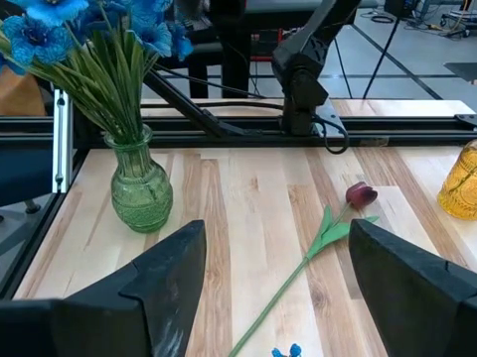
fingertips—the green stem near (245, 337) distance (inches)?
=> 9.8 in
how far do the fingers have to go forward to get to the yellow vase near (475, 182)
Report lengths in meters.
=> 0.296 m
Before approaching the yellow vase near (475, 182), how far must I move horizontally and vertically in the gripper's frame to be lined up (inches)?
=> 11.3 in right; 3.7 in down
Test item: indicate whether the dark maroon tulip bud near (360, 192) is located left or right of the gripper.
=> Right
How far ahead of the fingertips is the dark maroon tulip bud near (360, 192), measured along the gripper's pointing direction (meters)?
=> 0.314 m
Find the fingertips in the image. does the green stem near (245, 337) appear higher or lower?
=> Lower
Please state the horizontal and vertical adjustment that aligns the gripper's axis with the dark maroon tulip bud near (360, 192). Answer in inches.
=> 5.6 in right; 4.6 in down
